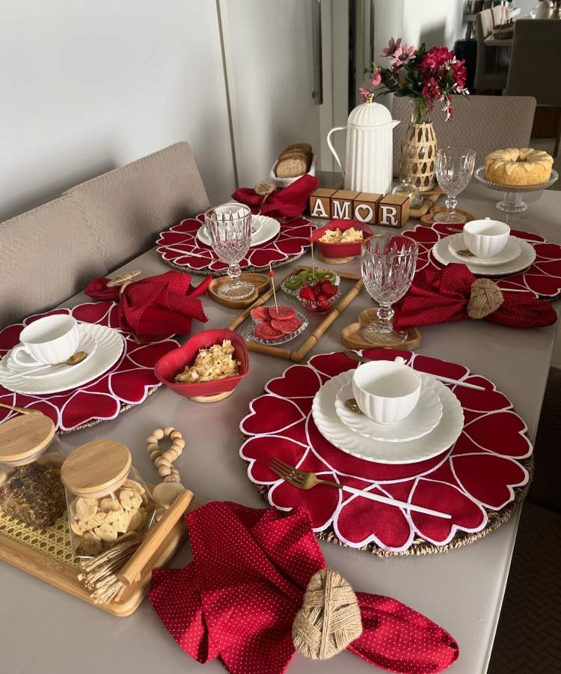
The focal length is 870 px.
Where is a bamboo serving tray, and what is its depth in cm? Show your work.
Location: (314, 334)
Edges: (248, 344), (362, 284)
Size in pixels = sqrt((362 - 248)^2 + (344 - 284)^2) = 129 px
True size: about 20.0 cm
Depth = focal length * true size / size in pixels = 870 * 20.0 / 129 = 134.9 cm
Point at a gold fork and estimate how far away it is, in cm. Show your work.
Location: (314, 480)
Edges: (269, 466), (450, 517)
Size in pixels = sqrt((450 - 269)^2 + (517 - 466)^2) = 188 px
True size: about 23.2 cm
Depth = focal length * true size / size in pixels = 870 * 23.2 / 188 = 107.4 cm
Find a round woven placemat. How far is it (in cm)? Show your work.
Location: (424, 544)
Edges: (262, 499), (512, 514)
Size in pixels = sqrt((512 - 262)^2 + (514 - 499)^2) = 250 px
True size: about 28.9 cm
Depth = focal length * true size / size in pixels = 870 * 28.9 / 250 = 100.6 cm
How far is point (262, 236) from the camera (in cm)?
170.3
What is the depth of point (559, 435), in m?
1.486
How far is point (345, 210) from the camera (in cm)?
175.1
